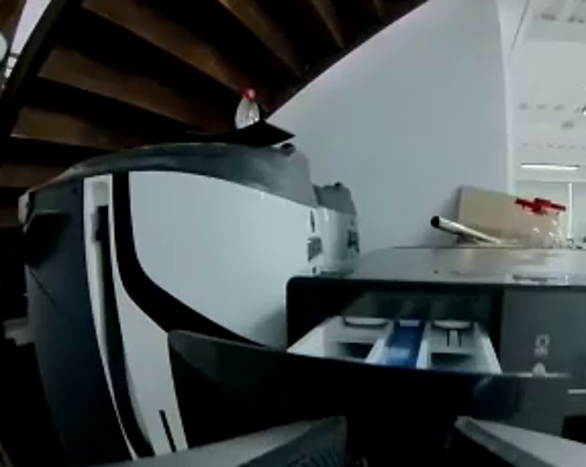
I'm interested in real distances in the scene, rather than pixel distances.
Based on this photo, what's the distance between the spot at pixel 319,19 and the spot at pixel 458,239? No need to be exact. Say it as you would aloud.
one hundred twenty-two centimetres
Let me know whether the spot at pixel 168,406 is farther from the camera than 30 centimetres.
yes
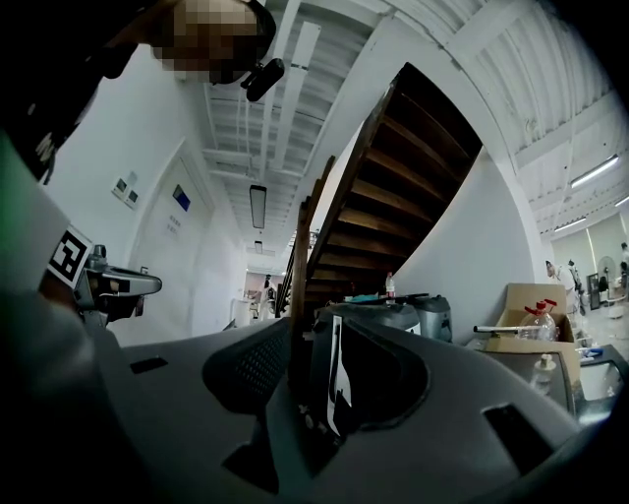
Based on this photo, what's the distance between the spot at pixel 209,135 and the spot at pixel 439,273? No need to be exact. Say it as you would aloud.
two hundred ninety centimetres
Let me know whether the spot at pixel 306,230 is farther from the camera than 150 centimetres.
yes
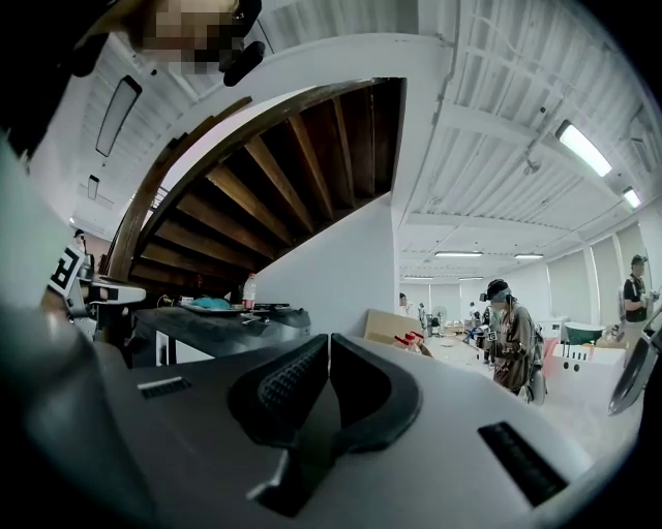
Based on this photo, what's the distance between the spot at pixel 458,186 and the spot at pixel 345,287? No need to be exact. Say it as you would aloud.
one hundred eighty-nine centimetres
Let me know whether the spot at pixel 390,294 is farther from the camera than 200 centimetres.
no
